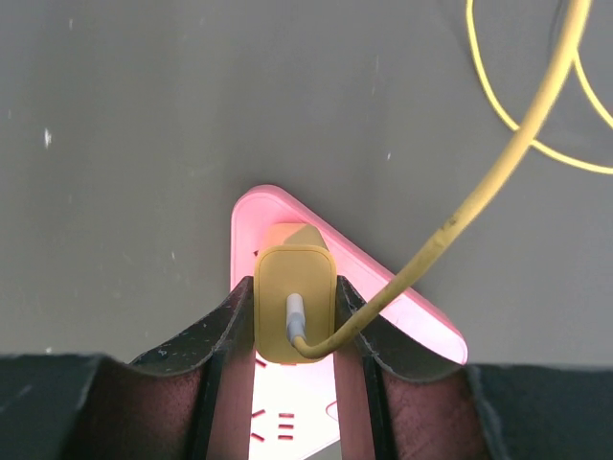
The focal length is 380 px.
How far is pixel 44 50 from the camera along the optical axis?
0.16m

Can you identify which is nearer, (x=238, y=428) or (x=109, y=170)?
(x=238, y=428)

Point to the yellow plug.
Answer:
(294, 273)

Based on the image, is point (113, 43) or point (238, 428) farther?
point (113, 43)

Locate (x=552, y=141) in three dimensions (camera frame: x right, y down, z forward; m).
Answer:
(0.148, -0.055, 0.224)

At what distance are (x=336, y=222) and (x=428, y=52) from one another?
10.3cm

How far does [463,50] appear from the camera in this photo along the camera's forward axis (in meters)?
0.20

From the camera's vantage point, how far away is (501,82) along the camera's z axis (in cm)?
21.0

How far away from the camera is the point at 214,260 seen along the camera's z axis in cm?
19.7

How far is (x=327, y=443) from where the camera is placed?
0.19m

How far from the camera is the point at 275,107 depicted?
188mm

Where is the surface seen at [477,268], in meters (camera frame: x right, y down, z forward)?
(0.106, 0.022, 0.231)

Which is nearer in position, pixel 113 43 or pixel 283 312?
pixel 283 312

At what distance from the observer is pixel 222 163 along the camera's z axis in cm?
18.8

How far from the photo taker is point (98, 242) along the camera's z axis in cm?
18.4

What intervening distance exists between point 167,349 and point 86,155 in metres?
0.14

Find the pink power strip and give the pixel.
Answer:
(263, 205)

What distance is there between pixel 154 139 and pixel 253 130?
4.8 centimetres

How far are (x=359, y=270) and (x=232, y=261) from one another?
5.8 cm
